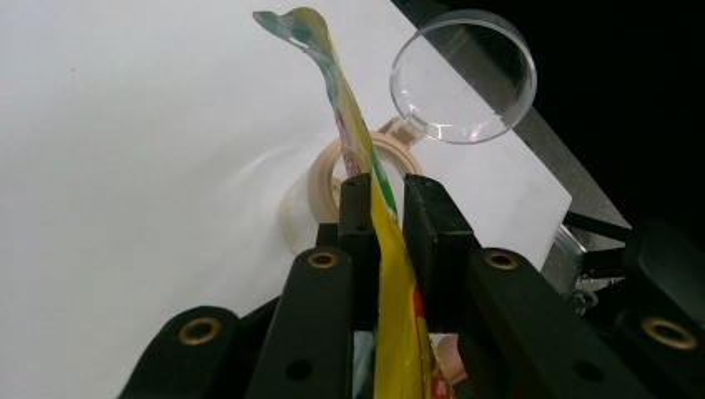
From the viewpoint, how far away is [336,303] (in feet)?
0.208

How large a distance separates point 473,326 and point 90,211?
262 millimetres

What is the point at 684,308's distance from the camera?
0.342m

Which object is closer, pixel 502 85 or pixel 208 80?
pixel 502 85

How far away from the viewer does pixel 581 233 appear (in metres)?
1.449

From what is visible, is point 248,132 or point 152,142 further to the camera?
point 248,132

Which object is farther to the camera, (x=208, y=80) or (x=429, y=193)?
(x=208, y=80)

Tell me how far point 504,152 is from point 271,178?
27.7 cm

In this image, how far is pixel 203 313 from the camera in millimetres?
63

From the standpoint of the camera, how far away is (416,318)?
3.25 inches

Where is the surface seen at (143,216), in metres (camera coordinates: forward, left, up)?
(0.253, 0.147, -0.012)

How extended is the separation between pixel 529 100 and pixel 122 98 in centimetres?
27.8

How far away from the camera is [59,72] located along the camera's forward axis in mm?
254

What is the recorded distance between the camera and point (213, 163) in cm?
28.3

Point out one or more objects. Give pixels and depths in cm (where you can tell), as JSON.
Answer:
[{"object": "yellow snack bag", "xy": [391, 275], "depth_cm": 8.6}, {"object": "tape roll", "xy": [321, 178], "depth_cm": 21.5}, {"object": "clear round lid", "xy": [464, 78]}]

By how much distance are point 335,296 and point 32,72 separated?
0.303 meters

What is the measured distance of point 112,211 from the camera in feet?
0.808

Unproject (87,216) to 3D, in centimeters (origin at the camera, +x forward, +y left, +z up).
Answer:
(24.0, 17.8, -1.1)
